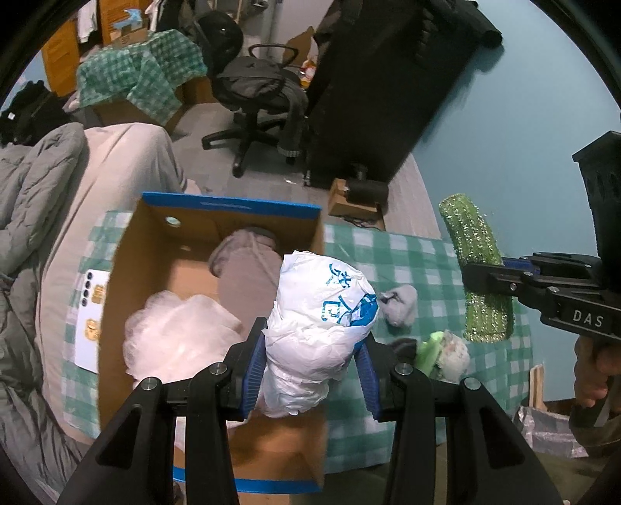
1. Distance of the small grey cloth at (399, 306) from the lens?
12.6 inches
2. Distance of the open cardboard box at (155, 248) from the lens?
11.3 inches
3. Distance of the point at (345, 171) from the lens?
47.8 inches
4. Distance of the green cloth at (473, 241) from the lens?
5.3 inches
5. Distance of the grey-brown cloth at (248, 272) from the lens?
9.9 inches
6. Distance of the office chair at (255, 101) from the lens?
34.0 inches
